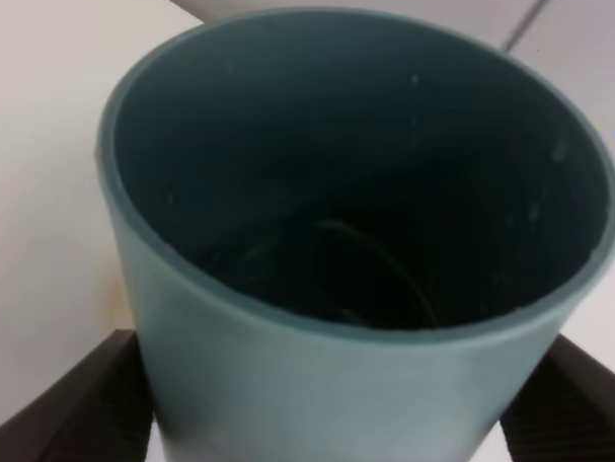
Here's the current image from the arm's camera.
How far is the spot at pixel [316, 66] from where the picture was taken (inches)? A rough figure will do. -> The camera is 5 in from the spot at pixel [316, 66].
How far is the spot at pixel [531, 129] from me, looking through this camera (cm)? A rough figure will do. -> The spot at pixel [531, 129] sits about 11 cm away.
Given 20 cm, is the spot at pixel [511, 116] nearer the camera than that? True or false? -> True.
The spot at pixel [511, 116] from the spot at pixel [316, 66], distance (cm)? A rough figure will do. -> Around 4 cm, point to point.
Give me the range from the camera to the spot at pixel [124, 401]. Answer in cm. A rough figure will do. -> It's about 11 cm away.
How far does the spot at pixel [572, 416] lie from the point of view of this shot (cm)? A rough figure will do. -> Roughly 11 cm from the viewpoint.
